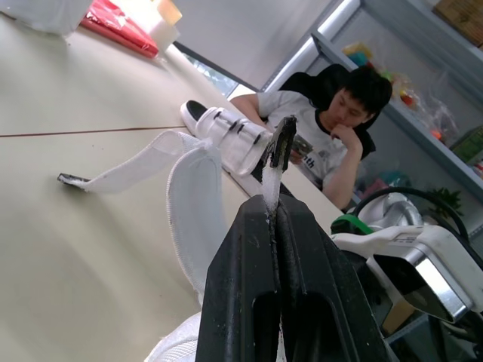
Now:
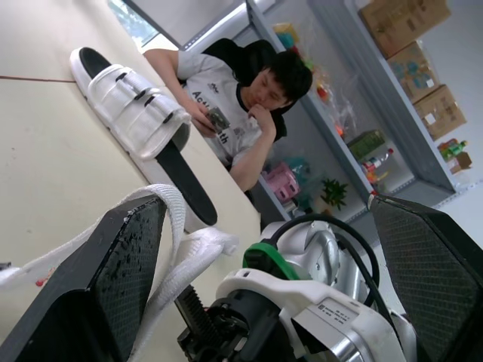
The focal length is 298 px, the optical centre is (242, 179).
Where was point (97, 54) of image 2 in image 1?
[198, 104]
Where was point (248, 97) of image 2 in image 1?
[328, 120]
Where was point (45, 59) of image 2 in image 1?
[165, 113]
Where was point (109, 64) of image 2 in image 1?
[207, 108]
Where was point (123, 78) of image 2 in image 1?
[219, 116]
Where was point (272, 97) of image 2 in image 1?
[352, 114]
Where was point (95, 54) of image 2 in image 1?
[197, 104]
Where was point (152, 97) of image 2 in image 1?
[242, 125]
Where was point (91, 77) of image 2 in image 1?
[196, 120]
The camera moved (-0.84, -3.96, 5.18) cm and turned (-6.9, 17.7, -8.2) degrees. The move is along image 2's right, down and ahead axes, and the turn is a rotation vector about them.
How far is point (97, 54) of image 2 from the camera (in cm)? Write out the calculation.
Match in image 1: (198, 104)
Lens distortion: small
Without the rotation = (198, 104) rotated by (6.9, -17.7, 8.2) degrees = (108, 41)
Disparity in y = 41 - 54 = -13 px
Pixels from centre = 41 - 179 = -138 px
Depth = (focal length * move down - pixels from centre * move ahead) / disparity = (298 * (-3.96) - (-138) * 5.18) / (-13) = (-1180.08 - (-714.84)) / (-13) = -465.24 / (-13) = 35.8 cm
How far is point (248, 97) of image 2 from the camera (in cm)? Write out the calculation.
Match in image 1: (328, 120)
Lens distortion: small
Without the rotation = (328, 120) rotated by (6.9, -17.7, 8.2) degrees = (245, 91)
Disparity in y = 91 - 97 = -6 px, too small to triangulate
Depth ~ 107.2 cm
